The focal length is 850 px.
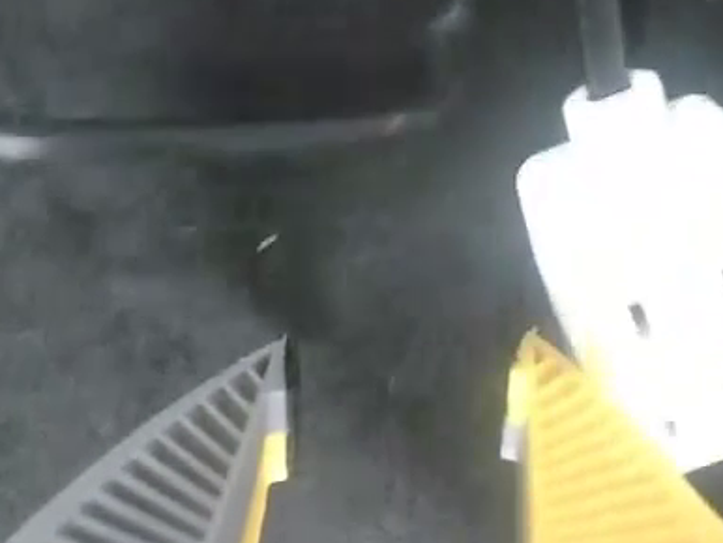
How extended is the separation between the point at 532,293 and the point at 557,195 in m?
0.020

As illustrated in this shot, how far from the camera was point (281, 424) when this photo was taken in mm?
113

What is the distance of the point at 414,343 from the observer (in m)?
0.127

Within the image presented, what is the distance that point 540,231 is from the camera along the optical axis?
0.111m

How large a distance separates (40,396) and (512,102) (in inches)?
3.18

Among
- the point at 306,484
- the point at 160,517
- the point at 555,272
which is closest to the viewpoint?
the point at 160,517

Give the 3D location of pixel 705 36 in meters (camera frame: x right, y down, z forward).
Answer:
(0.043, -0.029, 0.105)

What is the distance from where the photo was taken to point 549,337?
0.418 ft

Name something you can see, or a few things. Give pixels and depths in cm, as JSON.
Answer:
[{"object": "outlet socket", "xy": [678, 278], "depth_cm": 11.1}]

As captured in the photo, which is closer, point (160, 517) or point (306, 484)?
point (160, 517)

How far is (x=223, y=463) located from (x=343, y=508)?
48mm

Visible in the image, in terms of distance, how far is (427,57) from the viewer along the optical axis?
0.346ft

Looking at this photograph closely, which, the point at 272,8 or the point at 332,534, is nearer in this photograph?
the point at 272,8

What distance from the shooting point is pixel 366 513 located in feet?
0.475

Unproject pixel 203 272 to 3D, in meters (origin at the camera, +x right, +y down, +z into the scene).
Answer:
(-0.022, 0.000, 0.120)

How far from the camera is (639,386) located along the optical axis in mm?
120

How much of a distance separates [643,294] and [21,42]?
84 millimetres

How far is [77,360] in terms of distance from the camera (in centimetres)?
12.6
